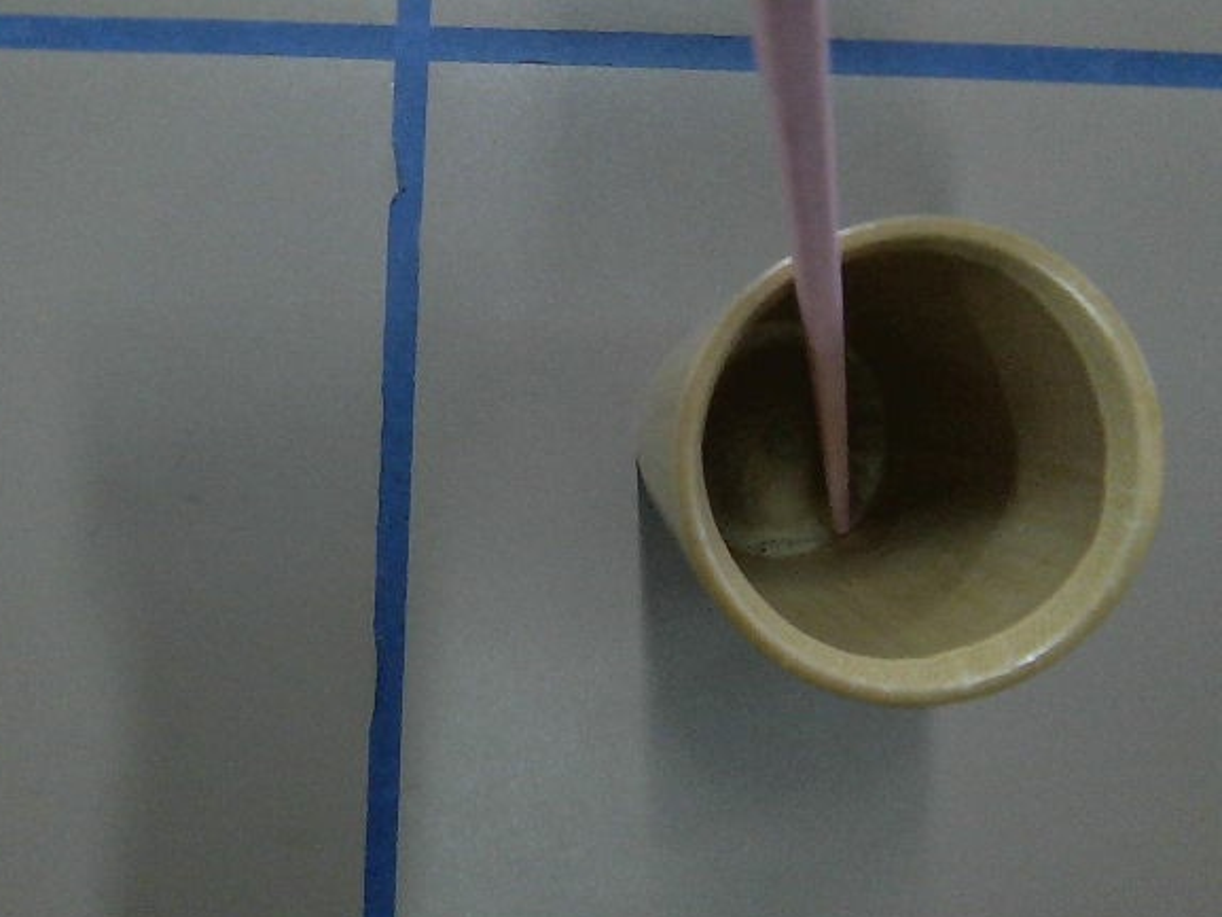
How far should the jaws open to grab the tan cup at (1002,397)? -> 8.2cm, roughly.
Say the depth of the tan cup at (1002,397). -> 20.4cm.
